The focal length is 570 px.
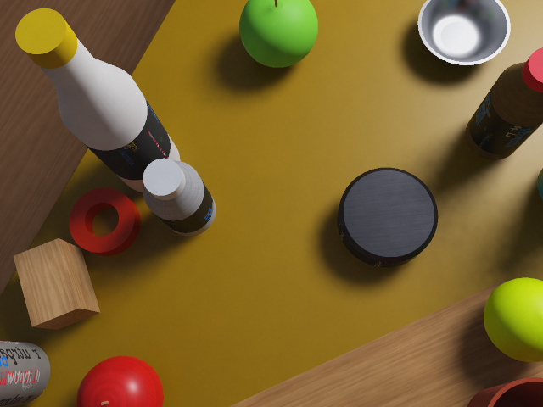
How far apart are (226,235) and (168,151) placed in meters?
0.094

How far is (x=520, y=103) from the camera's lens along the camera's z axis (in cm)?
43.1

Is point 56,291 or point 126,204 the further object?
point 126,204

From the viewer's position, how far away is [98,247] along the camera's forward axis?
0.510 metres

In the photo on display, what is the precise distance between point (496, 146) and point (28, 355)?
0.438 meters

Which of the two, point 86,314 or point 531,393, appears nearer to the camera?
point 531,393

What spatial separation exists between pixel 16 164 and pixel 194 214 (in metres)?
1.079

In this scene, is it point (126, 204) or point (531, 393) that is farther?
point (126, 204)

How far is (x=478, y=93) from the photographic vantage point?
54.6 centimetres

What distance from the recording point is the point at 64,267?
1.562ft

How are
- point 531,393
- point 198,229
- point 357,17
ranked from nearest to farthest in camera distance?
point 531,393, point 198,229, point 357,17

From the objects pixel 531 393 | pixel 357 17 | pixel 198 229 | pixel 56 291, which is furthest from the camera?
pixel 357 17

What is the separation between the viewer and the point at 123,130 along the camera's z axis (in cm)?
41.0

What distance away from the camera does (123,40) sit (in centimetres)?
146.0

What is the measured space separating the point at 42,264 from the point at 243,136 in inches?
8.47

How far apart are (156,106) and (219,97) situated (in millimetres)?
63

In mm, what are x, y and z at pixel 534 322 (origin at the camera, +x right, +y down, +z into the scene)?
(197, 89, 424)

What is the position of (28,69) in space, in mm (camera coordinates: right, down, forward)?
(-626, -346, 1456)

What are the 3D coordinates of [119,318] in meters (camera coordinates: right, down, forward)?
(-0.138, 0.104, 0.511)

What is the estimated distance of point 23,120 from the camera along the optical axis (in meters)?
1.418

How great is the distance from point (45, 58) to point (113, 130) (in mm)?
85

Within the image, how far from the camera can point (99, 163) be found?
1.812ft

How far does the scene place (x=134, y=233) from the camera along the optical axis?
52.1cm
